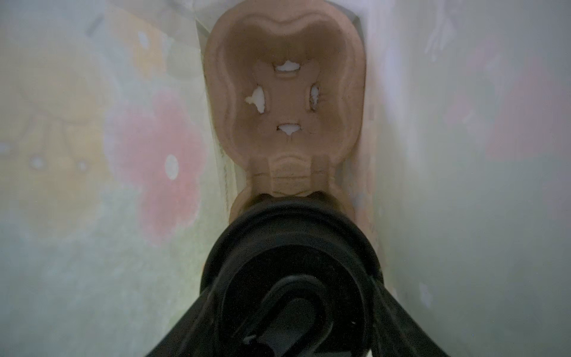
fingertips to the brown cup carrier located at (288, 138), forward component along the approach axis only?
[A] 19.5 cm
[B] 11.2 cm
B
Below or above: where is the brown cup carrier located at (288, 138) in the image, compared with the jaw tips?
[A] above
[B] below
A
